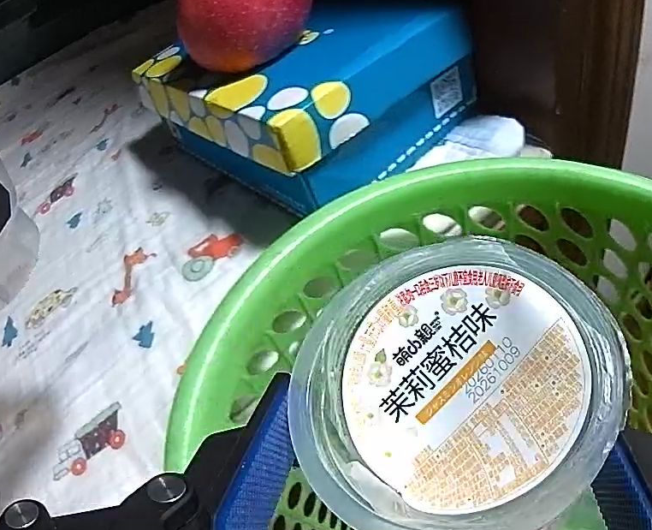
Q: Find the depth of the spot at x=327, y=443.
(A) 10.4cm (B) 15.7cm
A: A
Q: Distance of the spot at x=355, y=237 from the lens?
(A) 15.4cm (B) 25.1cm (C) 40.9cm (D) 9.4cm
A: B
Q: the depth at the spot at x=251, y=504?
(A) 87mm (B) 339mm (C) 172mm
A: A
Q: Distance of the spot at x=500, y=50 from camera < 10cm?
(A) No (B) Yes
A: A
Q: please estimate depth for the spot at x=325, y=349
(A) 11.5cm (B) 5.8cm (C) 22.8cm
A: A
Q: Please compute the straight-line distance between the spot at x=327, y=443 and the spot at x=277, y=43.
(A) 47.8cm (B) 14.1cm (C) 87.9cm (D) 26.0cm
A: D
